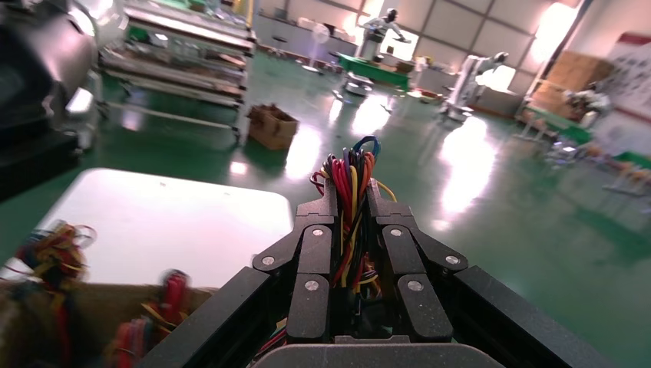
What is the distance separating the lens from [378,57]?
6.134m

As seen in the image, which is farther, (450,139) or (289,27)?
(289,27)

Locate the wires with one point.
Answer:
(350, 201)

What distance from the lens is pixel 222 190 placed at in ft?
3.367

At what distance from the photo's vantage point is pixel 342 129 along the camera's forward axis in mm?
4182

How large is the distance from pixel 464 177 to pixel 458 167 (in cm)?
29.6

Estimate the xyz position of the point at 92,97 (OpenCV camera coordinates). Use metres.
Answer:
(-1.552, -0.592, 2.182)

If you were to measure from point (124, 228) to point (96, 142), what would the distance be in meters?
1.999

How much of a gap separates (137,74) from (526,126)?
321.04 inches

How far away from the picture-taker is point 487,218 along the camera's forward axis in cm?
337.1

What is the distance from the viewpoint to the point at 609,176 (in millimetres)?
6645

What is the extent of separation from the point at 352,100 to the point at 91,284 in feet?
17.967

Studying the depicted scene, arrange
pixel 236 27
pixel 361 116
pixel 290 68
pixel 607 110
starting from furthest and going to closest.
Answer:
pixel 607 110 > pixel 290 68 > pixel 361 116 > pixel 236 27

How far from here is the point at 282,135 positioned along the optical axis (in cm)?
292.5

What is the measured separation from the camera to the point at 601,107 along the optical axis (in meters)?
7.255

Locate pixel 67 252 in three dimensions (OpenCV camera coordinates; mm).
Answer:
(-250, 62, 318)

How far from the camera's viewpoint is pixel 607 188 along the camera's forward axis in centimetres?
582.2

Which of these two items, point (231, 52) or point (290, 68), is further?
point (290, 68)
